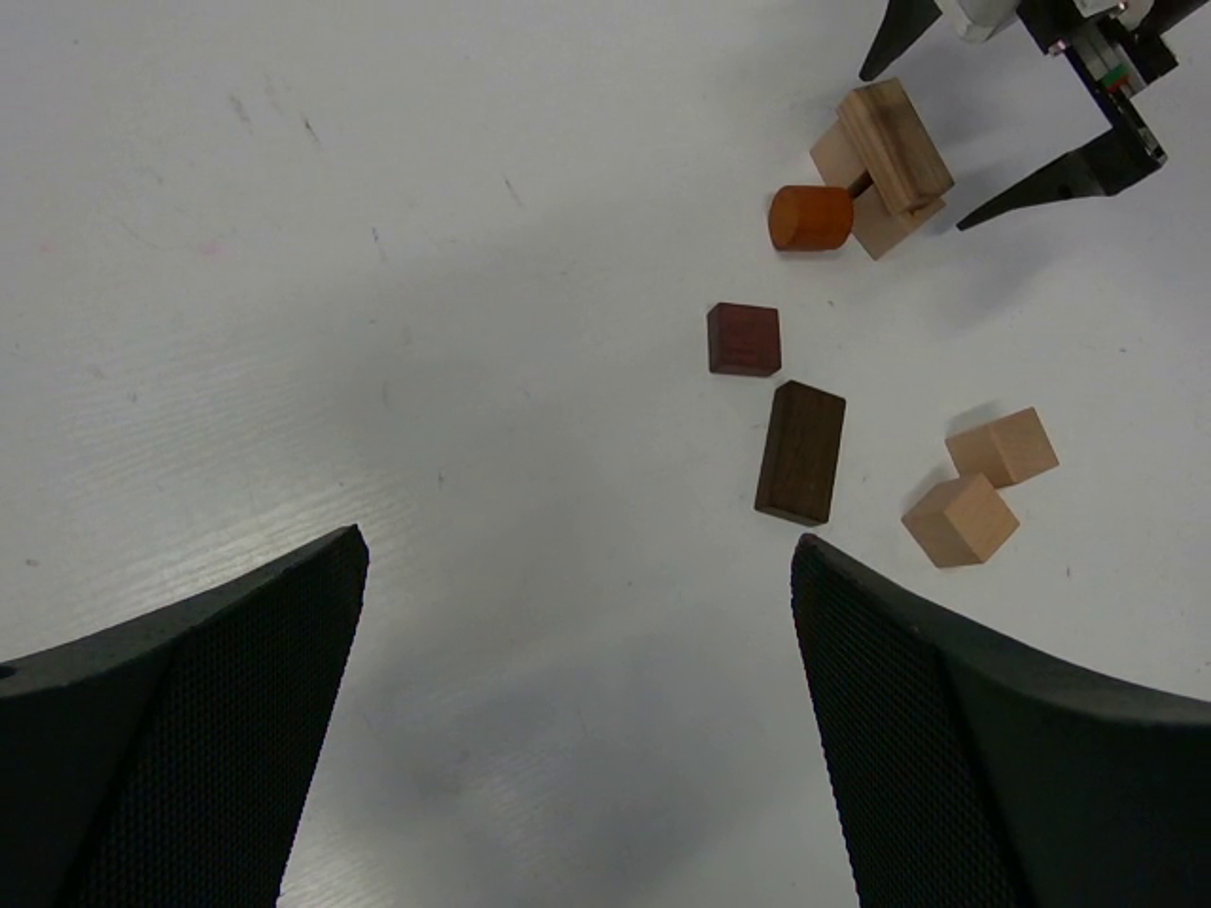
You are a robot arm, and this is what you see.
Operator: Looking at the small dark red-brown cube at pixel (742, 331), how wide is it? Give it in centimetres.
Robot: 3.2 cm.
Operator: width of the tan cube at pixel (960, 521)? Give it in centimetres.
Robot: 4.0 cm.
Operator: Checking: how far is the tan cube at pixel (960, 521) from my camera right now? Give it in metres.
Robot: 0.323 m.
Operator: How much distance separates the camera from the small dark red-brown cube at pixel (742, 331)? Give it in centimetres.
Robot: 33.0 cm.
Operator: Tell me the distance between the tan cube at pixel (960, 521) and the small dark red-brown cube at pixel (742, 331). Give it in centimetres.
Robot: 12.7 cm.
